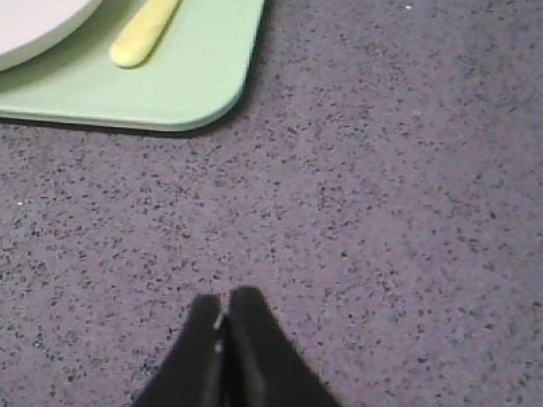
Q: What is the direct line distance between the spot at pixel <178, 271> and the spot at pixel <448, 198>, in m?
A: 0.124 metres
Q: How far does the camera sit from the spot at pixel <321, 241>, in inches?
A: 11.5 inches
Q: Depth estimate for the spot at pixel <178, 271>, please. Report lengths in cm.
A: 28.6 centimetres
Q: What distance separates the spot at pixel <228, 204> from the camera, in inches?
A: 12.0 inches
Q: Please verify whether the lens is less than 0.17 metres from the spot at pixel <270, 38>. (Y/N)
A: N
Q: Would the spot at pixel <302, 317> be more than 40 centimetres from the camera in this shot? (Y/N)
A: N
